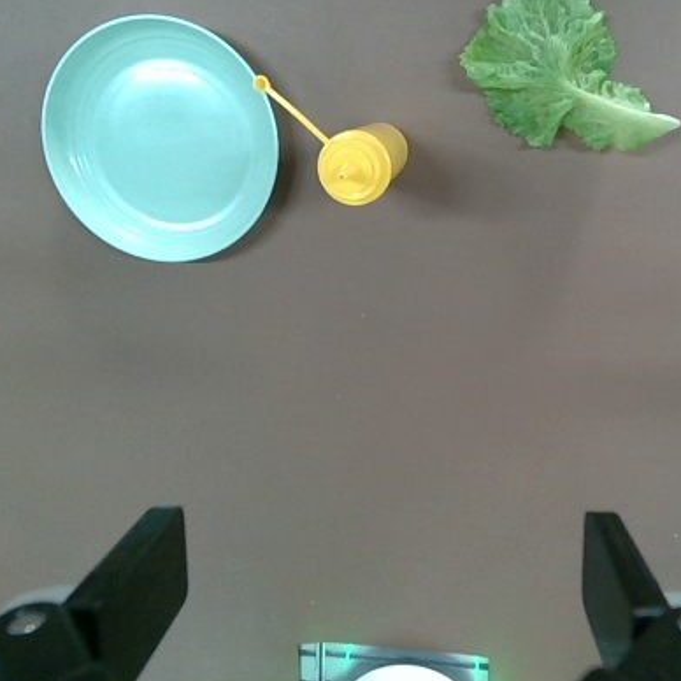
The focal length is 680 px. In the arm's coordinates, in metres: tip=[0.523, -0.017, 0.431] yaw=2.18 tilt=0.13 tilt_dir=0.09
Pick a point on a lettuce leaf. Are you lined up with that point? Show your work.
Lettuce leaf: pixel (543, 53)
Where the gripper would land: (449, 237)
Error right in the image ≈ 0.073 m
Error up in the image ≈ 0.149 m
Image right, in the arm's axes = (cos(yaw), sin(yaw)) = (cos(2.18), sin(2.18)) = (-0.572, 0.820)
Image up, in the arm's axes = (-sin(yaw), cos(yaw)) = (-0.820, -0.572)
Move = error right · image right + error up · image up = 0.073 · (-0.572, 0.820) + 0.149 · (-0.820, -0.572) = (-0.164, -0.025) m
New position = tip + move = (0.523, -0.017) + (-0.164, -0.025) = (0.359, -0.042) m
Distance to move = √((-0.164)² + (-0.025)²) = 0.166 m
Lined up (within 0.02 m)? 0.166 ≥ 0.02, so no
